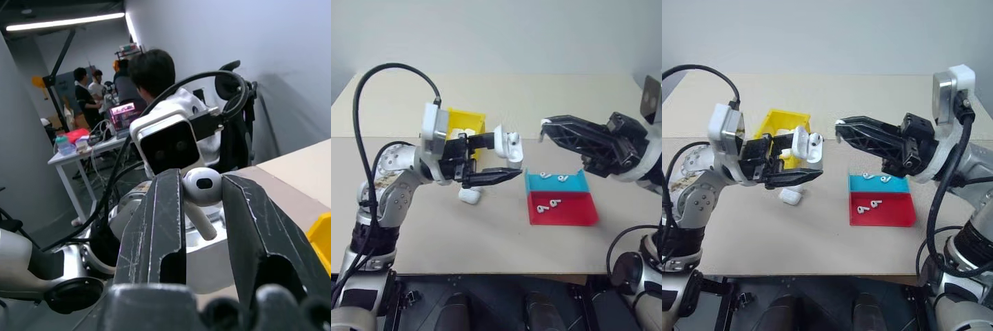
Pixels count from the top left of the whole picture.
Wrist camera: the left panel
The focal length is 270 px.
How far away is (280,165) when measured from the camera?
28.49 inches

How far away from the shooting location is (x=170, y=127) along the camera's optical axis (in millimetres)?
197

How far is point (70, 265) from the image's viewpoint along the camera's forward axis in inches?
12.71

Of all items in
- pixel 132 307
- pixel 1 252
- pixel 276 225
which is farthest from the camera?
pixel 1 252

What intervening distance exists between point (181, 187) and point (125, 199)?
0.239 m

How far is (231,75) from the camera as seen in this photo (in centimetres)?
25.7

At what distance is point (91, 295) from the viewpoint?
0.323m

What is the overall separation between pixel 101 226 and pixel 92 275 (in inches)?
2.41

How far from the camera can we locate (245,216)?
0.230 ft

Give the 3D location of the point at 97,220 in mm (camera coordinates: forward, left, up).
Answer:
(318, 78, -63)

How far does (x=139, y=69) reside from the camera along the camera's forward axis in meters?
1.069

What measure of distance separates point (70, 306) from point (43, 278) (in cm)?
5.0

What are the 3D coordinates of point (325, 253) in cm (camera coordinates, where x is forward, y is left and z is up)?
(34.3, -21.1, -11.6)

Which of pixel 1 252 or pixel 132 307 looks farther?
pixel 1 252

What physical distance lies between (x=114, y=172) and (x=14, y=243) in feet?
0.422

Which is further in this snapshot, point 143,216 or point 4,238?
point 4,238

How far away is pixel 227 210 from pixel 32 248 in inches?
11.16

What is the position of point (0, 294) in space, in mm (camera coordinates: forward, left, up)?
(286, 168, -132)

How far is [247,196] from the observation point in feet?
0.243

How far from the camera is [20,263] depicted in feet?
0.941

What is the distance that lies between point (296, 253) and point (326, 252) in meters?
0.350

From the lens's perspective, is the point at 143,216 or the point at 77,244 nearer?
the point at 143,216

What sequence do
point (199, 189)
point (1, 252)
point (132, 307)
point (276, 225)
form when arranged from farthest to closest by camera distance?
point (1, 252) > point (199, 189) > point (276, 225) > point (132, 307)
